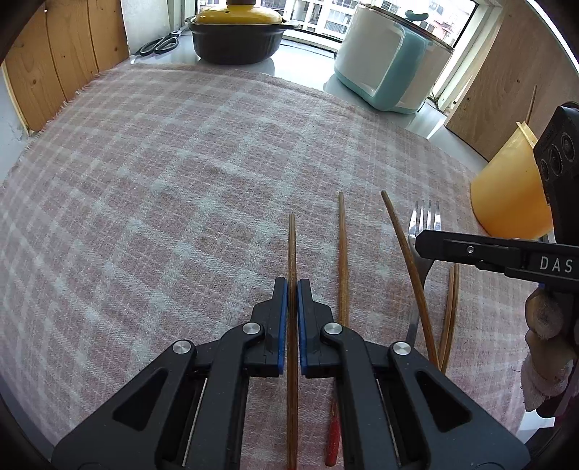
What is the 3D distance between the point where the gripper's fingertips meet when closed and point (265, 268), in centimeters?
2.6

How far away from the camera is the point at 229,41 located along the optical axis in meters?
0.23

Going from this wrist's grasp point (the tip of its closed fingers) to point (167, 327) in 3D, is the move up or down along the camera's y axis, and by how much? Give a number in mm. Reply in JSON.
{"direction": "down", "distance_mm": 28}

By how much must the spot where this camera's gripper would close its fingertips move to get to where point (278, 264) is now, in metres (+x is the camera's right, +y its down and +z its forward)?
(-0.008, -0.010, 0.020)

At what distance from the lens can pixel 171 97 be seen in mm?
212

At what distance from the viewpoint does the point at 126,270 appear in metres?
0.12

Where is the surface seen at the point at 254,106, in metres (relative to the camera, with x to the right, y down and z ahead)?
(-0.041, -0.137, 0.223)

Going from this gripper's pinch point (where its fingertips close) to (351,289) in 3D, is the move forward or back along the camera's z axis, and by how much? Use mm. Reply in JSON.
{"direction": "forward", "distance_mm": 22}

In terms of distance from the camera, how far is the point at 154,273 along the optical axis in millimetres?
130

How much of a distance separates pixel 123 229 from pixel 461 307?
30.8cm

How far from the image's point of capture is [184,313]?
0.405ft

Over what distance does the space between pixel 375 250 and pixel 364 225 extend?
23 millimetres

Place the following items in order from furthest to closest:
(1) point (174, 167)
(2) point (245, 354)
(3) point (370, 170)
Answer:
(3) point (370, 170)
(1) point (174, 167)
(2) point (245, 354)

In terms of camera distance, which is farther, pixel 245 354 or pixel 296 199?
pixel 296 199

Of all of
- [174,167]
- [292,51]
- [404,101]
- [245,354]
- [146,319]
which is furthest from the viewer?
[292,51]

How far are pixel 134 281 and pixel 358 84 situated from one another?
1.165ft

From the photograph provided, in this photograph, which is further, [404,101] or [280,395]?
[404,101]

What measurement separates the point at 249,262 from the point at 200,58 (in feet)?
1.20

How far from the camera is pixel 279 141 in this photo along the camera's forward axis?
0.20 meters

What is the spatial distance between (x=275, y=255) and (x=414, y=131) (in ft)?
0.96

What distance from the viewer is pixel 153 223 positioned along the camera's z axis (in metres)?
0.14

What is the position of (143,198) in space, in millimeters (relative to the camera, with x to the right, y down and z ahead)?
(-119, -24, 151)

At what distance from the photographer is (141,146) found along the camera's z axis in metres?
0.17

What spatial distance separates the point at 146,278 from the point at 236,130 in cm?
15.6

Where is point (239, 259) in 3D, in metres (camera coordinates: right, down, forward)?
(-0.035, 0.021, 0.147)

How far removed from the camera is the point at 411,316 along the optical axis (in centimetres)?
15.1
